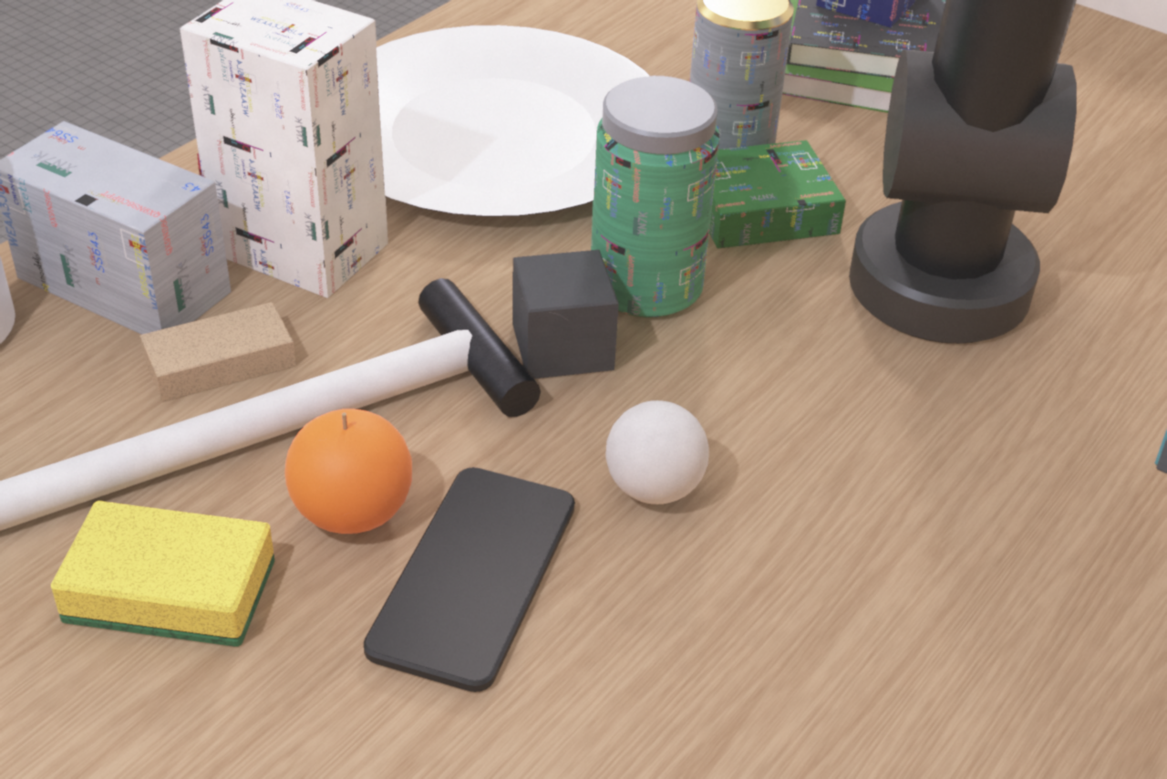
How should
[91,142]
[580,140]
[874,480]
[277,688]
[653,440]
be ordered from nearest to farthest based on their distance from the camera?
[277,688] → [653,440] → [874,480] → [91,142] → [580,140]

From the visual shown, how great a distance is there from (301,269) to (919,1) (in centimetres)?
56.9

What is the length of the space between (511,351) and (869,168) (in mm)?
333

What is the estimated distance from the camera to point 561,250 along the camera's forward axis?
104.4 cm

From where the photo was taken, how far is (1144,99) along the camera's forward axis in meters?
1.220

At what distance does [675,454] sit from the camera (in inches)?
32.76

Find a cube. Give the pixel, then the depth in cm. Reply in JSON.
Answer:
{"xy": [564, 314], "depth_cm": 91.5}

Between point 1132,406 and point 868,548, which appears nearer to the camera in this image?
point 868,548

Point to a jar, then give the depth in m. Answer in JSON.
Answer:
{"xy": [655, 192], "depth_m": 0.923}

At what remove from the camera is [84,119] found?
2.856 metres

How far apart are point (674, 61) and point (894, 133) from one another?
33.5cm

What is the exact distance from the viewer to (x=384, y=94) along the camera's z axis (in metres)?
1.168

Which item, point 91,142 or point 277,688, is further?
point 91,142

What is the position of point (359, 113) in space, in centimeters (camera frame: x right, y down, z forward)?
(-13.7, -16.9, 95.4)

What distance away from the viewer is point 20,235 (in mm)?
970

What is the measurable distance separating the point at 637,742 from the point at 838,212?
0.446m

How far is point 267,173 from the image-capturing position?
95.4cm

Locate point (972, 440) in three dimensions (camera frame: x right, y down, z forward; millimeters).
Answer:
(229, 30, 918)

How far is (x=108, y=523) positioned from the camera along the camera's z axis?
0.804 m
